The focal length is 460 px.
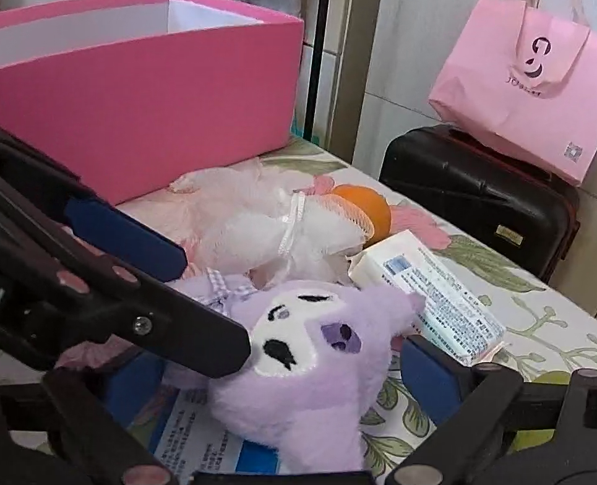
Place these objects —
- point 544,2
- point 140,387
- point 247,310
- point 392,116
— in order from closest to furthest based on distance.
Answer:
point 140,387 < point 247,310 < point 544,2 < point 392,116

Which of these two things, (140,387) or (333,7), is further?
(333,7)

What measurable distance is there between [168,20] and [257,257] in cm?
35.6

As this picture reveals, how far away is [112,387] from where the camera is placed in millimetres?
98

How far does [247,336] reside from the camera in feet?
0.419

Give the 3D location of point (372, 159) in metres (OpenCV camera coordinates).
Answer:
(0.184, -0.205, 1.116)

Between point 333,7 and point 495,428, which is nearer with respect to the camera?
point 495,428

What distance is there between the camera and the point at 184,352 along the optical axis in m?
0.120

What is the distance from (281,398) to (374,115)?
101.4 centimetres

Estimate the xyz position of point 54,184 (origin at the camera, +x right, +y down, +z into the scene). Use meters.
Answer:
(-0.098, -0.024, 0.166)

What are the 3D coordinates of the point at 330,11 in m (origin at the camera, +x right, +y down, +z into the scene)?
(0.091, -0.629, 1.145)

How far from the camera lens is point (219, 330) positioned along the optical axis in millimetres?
124

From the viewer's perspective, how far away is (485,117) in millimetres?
725

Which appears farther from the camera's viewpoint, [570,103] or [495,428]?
[570,103]

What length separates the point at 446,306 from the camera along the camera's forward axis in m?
0.216

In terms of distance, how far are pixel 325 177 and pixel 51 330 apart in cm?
28.3

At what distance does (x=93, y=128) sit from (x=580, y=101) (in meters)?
0.709

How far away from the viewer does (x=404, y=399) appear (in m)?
0.199

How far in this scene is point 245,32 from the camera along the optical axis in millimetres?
288

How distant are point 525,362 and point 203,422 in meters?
0.173

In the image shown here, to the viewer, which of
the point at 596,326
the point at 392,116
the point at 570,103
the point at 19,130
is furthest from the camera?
the point at 392,116

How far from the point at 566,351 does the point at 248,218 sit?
199 millimetres

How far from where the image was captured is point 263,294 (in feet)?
0.498
